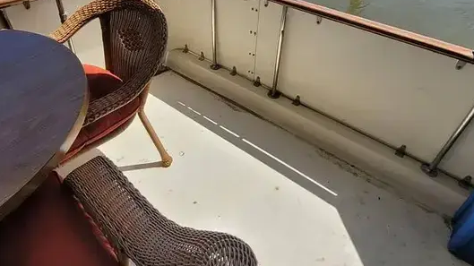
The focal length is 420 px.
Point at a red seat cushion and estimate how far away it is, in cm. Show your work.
Position in the image: (108, 121)
Edge pixels: (69, 158), (112, 73)
Apparent span = sqrt((112 - 69)^2 + (158 - 73)^2) = 95 px
True span: about 39.8 cm
Depth = focal length * true span / apparent span = 420 * 39.8 / 95 = 176.0 cm
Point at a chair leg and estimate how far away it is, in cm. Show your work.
Position in the image: (155, 139)
Edge pixels: (139, 109), (169, 165)
Apparent span = sqrt((169 - 139)^2 + (165 - 109)^2) = 64 px
True span: about 31.0 cm
Depth = focal length * true span / apparent span = 420 * 31.0 / 64 = 203.4 cm
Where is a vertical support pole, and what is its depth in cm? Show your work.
Position in the image: (279, 55)
Edge pixels: (272, 98), (285, 6)
Apparent span = sqrt((285 - 272)^2 + (98 - 6)^2) = 93 px
True span: about 51.4 cm
Depth = focal length * true span / apparent span = 420 * 51.4 / 93 = 232.1 cm
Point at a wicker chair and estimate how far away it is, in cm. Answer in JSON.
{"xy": [123, 65], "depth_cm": 193.9}
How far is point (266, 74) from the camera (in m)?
2.368
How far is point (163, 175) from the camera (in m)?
2.017
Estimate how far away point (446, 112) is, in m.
1.771
